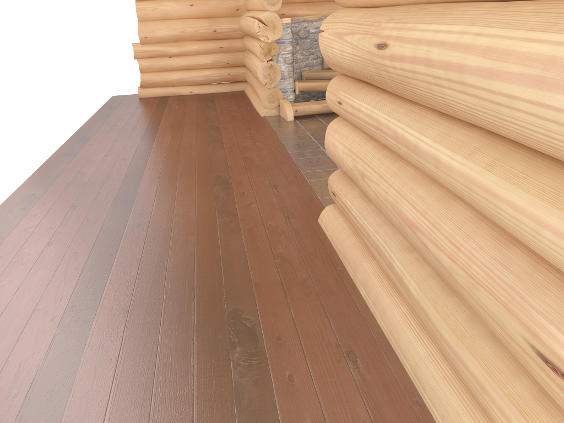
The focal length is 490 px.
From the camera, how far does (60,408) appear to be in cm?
225

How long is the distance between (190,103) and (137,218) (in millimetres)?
5847

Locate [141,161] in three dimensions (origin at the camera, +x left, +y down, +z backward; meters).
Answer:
(1.72, -0.61, -6.00)

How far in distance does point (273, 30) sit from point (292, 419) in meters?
6.67

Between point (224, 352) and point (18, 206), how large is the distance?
326 centimetres

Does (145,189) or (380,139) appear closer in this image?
(380,139)

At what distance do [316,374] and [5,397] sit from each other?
1.49 metres

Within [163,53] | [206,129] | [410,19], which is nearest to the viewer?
[410,19]

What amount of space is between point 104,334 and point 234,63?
8921 millimetres

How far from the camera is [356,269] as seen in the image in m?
3.14

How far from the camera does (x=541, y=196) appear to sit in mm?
1416

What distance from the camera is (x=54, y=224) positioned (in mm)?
4274

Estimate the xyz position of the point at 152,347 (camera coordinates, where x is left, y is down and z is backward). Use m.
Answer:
(0.69, 0.73, -2.63)

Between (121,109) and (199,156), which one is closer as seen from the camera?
(199,156)

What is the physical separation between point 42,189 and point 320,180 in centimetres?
296

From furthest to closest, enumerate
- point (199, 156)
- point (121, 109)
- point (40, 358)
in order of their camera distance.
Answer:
point (121, 109)
point (199, 156)
point (40, 358)

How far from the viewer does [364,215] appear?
10.2 ft

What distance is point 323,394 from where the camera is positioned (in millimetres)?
2245

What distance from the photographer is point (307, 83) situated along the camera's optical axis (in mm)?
8234

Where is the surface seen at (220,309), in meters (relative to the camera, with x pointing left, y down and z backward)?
(0.37, 0.59, -2.92)

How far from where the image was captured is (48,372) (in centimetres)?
248

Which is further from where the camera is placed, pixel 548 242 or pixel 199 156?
pixel 199 156

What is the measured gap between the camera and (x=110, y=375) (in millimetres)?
2436
